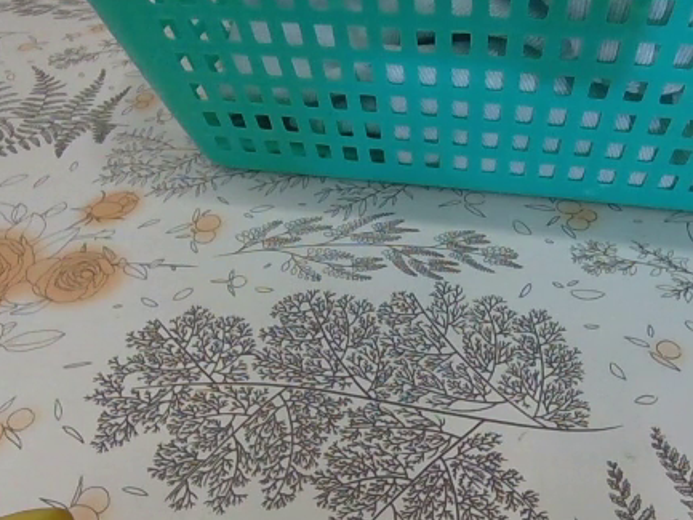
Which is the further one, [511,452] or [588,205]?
[588,205]

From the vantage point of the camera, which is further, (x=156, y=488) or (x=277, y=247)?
(x=277, y=247)

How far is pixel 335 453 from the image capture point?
0.179 m

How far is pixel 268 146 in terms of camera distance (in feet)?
0.820

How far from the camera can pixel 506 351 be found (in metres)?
0.197

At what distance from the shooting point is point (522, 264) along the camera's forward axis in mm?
223

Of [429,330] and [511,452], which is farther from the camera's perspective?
[429,330]

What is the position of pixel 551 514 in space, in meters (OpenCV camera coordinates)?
(0.055, 0.068, 0.159)

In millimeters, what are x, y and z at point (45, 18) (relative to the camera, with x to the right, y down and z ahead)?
(-185, -148, 403)

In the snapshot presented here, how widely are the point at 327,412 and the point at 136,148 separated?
171 mm

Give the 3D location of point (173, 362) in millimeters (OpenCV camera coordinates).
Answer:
(-57, 34, 208)

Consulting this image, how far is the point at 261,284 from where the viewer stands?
0.228 metres

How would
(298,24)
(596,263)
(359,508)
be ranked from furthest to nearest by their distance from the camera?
(596,263) > (298,24) > (359,508)

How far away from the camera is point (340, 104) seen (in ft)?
0.729

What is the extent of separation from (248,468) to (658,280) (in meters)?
0.150

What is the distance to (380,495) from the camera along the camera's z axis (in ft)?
0.552

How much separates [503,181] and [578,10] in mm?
81

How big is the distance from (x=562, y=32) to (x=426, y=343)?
0.330ft

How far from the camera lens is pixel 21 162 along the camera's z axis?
11.68 inches

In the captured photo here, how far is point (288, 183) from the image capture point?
0.876 ft

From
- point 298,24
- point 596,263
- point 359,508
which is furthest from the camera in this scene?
point 596,263

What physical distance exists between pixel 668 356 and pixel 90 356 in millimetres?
189

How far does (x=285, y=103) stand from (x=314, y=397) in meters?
0.103
